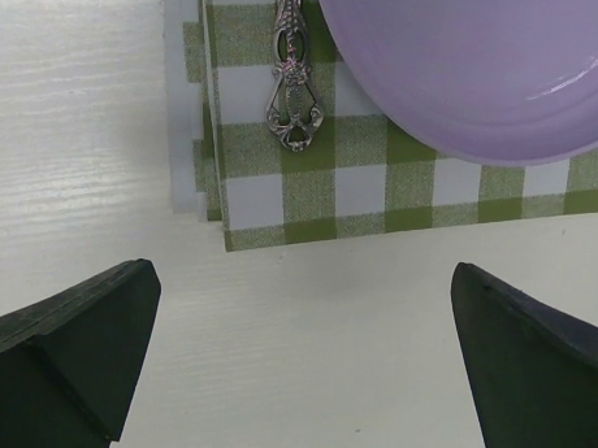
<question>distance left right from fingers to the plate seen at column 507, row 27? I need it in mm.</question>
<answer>87 mm to the right.</answer>
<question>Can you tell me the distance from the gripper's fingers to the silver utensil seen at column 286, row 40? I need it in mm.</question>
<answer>Estimated at 106 mm.</answer>
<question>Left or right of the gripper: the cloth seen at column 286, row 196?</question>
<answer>Left, as far as I can tell.</answer>
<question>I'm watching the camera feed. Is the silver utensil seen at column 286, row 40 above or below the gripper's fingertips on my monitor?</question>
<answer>The silver utensil seen at column 286, row 40 appears above the gripper's fingertips in the picture.</answer>
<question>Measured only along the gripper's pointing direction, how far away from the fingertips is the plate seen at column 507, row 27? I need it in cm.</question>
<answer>Roughly 12.4 cm ahead of the tips.</answer>
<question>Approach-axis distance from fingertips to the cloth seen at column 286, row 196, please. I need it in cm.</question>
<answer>7.3 cm more.</answer>
